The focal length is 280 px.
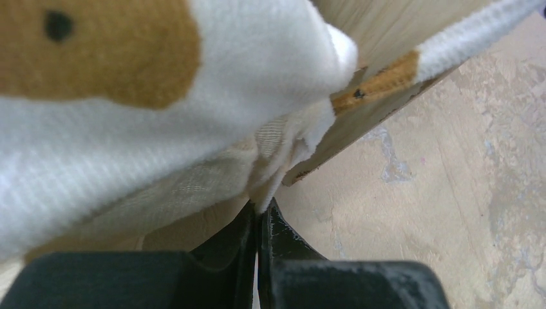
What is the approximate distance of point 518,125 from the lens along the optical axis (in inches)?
11.18

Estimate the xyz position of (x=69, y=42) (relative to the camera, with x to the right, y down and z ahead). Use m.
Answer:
(-0.030, -0.016, 0.039)

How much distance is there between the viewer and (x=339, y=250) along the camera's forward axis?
19.2cm

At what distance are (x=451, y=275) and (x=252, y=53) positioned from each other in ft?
0.78

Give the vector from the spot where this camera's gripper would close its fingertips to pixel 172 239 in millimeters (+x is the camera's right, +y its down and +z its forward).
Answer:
(-56, 26, 19)

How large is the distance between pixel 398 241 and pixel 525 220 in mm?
137

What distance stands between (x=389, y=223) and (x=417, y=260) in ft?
0.11

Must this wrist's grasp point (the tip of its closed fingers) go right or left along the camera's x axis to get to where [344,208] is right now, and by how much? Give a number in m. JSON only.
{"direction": "right", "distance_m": 0.057}

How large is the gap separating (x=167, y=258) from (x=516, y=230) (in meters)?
0.31

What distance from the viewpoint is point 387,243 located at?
20.4 centimetres

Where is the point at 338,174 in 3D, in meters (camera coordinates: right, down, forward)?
(0.046, 0.014, 0.211)

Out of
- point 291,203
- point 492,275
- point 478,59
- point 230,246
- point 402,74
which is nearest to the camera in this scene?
point 402,74

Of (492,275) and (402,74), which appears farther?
(492,275)

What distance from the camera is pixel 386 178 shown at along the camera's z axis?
0.22 m

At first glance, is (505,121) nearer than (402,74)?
No

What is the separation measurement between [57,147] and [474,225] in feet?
0.92

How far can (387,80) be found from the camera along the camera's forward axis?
0.208 feet

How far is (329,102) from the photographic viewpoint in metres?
0.07

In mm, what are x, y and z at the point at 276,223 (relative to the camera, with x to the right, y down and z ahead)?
(0, 26, 106)

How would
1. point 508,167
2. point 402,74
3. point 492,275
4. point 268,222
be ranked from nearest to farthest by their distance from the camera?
point 402,74
point 268,222
point 492,275
point 508,167

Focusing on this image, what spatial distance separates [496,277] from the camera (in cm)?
21.9

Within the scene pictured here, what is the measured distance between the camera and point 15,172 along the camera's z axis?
0.149ft

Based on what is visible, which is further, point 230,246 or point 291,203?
point 291,203

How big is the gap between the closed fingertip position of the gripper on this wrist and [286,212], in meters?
0.05

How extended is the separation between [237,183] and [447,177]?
22.1 centimetres

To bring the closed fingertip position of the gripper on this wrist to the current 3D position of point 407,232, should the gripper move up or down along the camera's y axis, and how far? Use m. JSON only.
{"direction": "down", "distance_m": 0.033}

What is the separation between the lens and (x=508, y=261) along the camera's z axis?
0.23m
